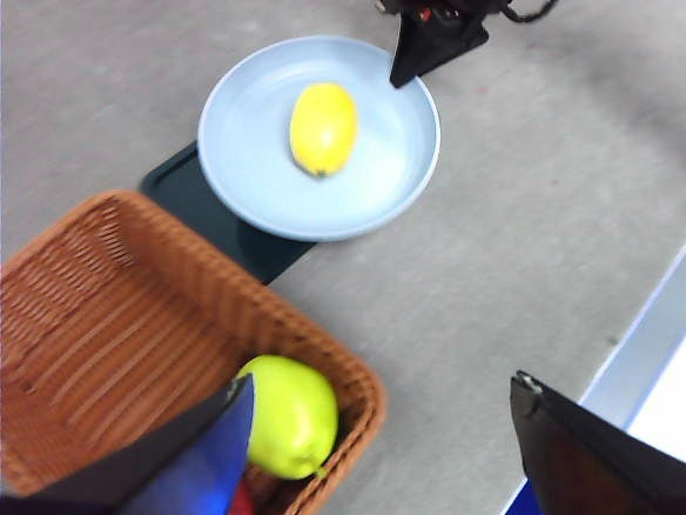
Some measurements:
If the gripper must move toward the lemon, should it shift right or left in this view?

left

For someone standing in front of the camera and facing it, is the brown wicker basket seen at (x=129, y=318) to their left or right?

right

